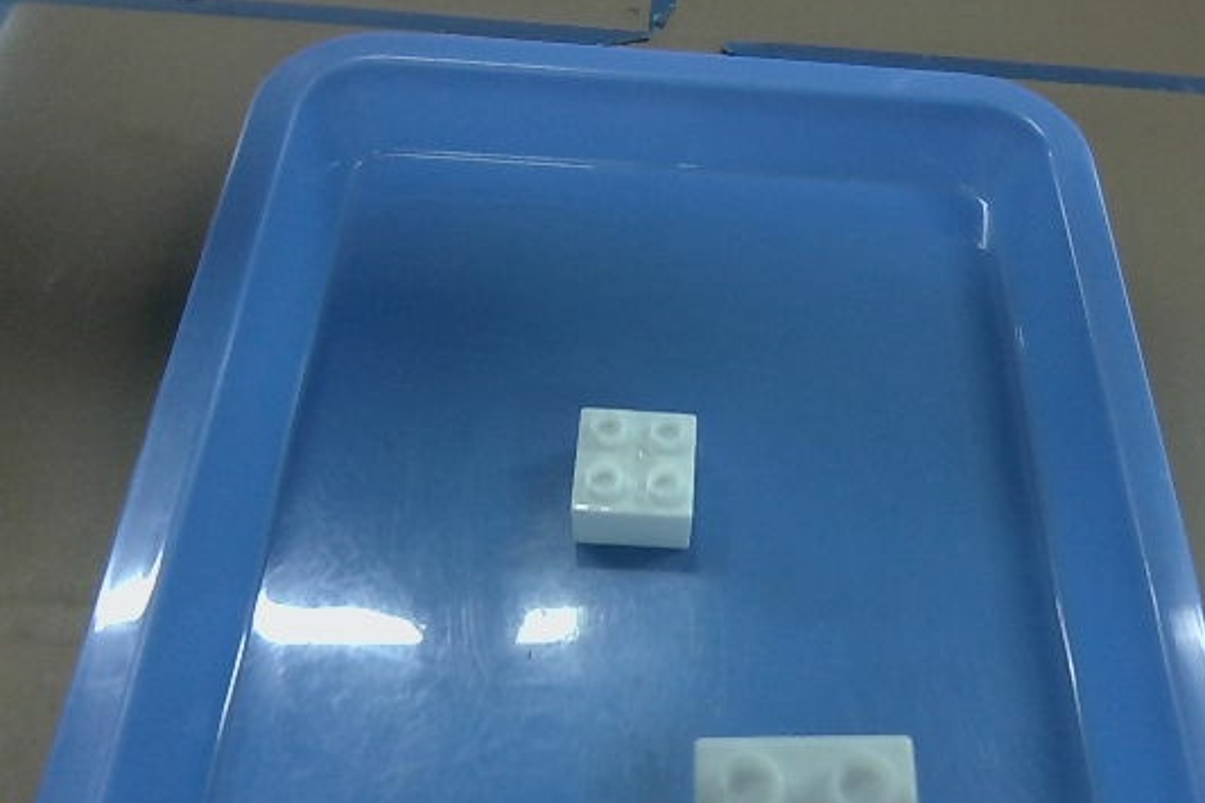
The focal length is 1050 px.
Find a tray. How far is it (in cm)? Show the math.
Location: (378, 720)
Endpoints: (116, 548), (1171, 497)
Span in the image = sqrt((1171 - 116)^2 + (548 - 497)^2) = 1056 px
True span: about 25.8 cm
Depth = focal length * true span / span in the image = 1050 * 25.8 / 1056 = 25.7 cm
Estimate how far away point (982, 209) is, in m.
0.361
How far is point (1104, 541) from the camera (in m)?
0.279
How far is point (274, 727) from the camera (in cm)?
25.3
